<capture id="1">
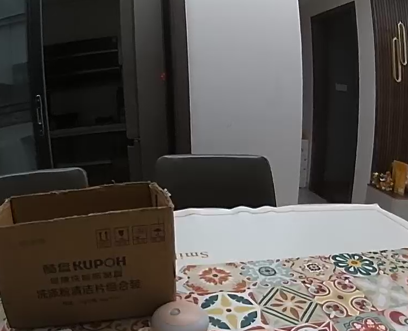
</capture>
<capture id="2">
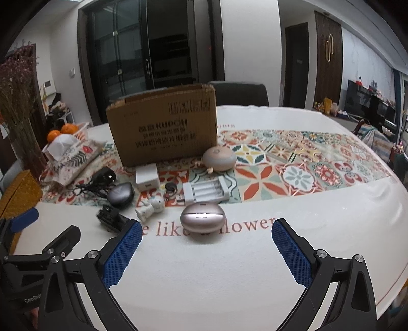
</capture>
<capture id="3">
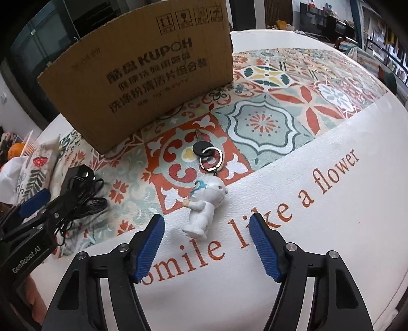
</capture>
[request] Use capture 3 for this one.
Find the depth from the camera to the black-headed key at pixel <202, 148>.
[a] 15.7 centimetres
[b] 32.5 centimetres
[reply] [a]
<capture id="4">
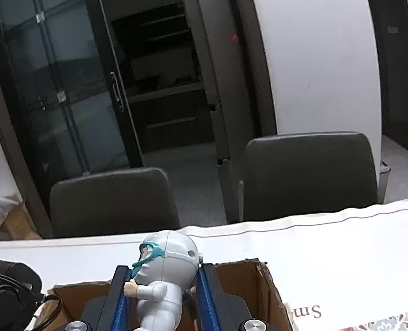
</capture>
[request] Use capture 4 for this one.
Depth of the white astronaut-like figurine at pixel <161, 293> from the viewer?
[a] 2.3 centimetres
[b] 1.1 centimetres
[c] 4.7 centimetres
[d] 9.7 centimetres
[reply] [d]
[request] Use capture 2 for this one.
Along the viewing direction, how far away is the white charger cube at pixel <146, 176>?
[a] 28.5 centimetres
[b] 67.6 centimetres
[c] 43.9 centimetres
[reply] [a]
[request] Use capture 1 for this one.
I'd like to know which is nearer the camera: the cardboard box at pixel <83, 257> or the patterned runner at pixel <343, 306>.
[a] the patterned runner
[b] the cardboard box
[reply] [b]
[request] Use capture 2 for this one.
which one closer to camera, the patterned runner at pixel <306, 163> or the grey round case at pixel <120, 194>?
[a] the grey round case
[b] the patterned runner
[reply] [a]
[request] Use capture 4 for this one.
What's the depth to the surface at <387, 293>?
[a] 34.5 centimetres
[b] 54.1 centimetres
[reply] [a]
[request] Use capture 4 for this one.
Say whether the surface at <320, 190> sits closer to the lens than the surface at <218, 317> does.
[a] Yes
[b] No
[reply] [b]
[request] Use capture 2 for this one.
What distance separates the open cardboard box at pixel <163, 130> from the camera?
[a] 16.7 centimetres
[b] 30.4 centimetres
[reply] [b]
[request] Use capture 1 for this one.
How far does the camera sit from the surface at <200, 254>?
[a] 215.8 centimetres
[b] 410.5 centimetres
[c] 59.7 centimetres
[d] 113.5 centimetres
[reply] [c]
